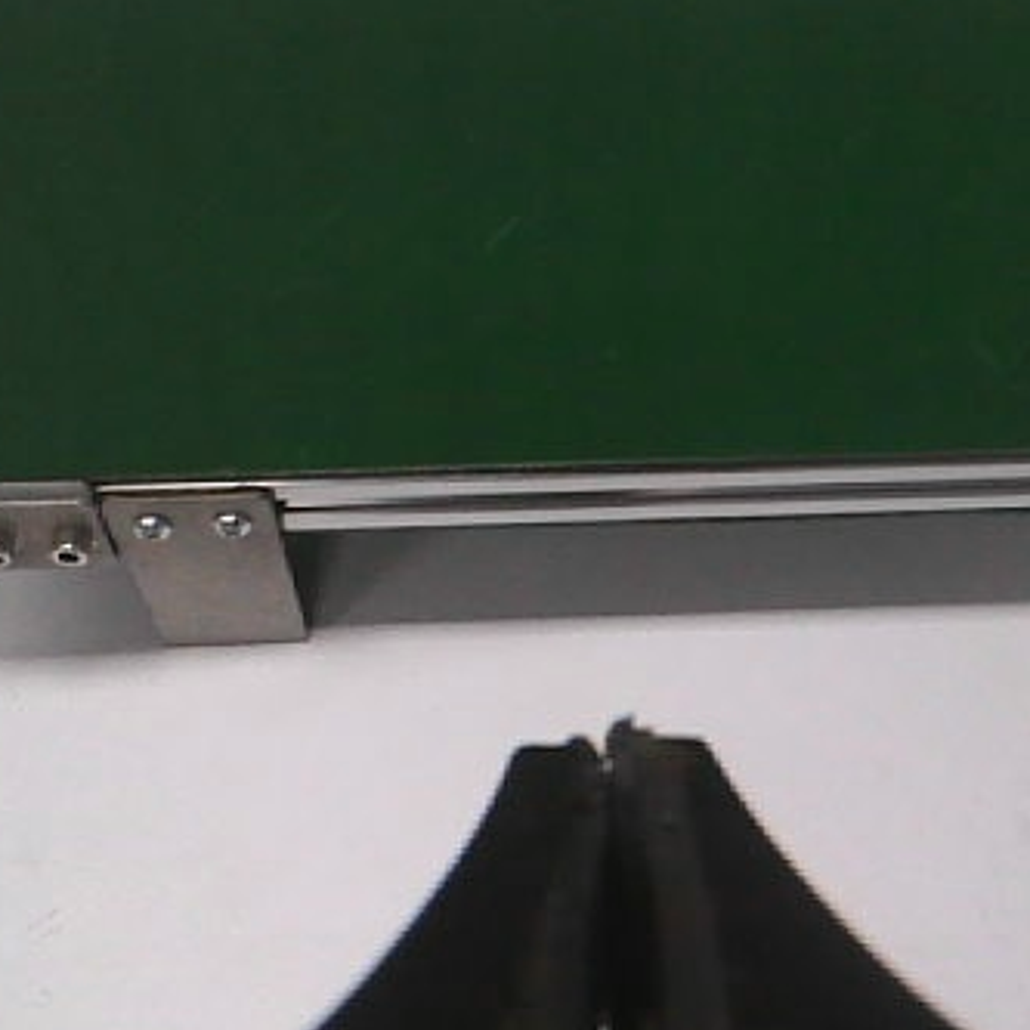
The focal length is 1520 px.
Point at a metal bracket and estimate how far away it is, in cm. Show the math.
Position in the image: (202, 555)
Opposite edges: (125, 566), (289, 566)
Size in the image = 289 - 125 = 164 px
Physical size ≈ 3.4 cm
Depth = focal length × physical size / size in the image = 1520 × 3.4 / 164 = 31.5 cm
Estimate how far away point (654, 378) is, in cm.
32.4
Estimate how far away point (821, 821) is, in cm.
35.1
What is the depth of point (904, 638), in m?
0.376
